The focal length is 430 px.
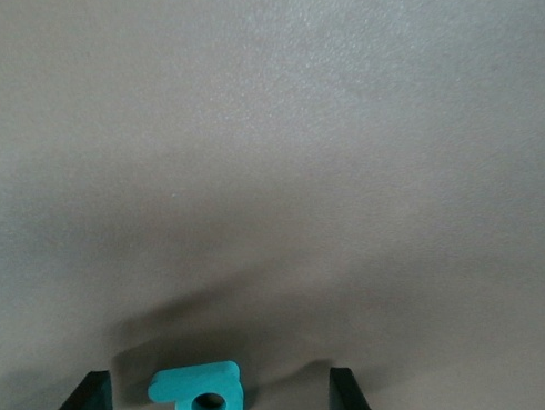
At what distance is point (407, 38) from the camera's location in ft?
0.48

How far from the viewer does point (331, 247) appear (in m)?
0.15

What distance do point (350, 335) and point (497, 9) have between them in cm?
12.1

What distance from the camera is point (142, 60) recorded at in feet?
0.45

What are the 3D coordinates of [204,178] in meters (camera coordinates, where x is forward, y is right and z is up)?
(0.144, -0.023, 0.009)

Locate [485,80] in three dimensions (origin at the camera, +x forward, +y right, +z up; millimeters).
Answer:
(150, 72, 42)

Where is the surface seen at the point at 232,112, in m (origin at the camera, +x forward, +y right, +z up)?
(0.143, -0.013, 0.030)

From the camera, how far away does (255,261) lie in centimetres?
15.0

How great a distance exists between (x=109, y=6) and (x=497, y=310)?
17.1 centimetres

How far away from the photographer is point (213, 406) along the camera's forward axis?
6.13 inches

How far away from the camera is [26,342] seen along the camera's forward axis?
0.15 m

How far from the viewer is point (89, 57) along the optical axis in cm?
13.6

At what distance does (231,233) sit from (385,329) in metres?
0.07

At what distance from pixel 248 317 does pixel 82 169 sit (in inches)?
3.00

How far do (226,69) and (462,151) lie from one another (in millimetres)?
85

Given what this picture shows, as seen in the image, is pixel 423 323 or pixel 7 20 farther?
pixel 423 323

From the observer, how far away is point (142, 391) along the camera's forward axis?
0.15 metres

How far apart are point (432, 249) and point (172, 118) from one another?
101 mm

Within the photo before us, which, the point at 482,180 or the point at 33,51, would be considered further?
the point at 482,180

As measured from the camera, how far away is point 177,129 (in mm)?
141
